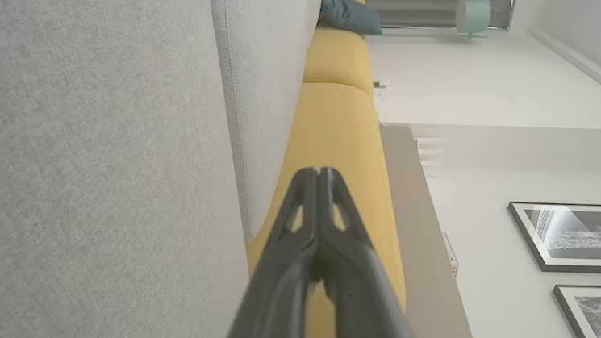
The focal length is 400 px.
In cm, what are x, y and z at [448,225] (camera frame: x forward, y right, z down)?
(182.8, 69.2, 26.3)

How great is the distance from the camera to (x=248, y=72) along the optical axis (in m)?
0.657

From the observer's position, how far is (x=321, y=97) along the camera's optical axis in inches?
63.57

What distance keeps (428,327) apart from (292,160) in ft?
1.979

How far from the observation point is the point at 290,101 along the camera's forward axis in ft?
3.427

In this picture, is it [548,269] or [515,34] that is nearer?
[548,269]

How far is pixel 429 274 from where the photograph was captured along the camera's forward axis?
4.050ft

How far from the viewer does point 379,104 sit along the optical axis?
7.510ft

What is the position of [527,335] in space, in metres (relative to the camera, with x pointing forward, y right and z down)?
(1.346, 0.783, 0.575)

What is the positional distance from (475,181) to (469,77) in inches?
36.21

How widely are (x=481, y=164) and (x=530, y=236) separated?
57.4 centimetres

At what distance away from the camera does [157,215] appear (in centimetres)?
27.1

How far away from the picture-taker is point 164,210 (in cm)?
28.0

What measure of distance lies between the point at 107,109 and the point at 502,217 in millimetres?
1982

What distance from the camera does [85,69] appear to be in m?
0.193

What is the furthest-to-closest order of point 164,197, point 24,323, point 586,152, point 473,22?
point 473,22
point 586,152
point 164,197
point 24,323

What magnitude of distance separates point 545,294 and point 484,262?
0.802ft

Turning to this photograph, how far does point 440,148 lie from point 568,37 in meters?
1.983

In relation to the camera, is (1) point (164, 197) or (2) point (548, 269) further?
(2) point (548, 269)

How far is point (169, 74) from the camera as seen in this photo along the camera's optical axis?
28.2 cm

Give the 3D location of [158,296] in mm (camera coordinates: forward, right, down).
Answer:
(277, -97, 87)

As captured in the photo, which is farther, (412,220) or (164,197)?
(412,220)

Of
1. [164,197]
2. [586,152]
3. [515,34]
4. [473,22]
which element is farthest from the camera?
[515,34]
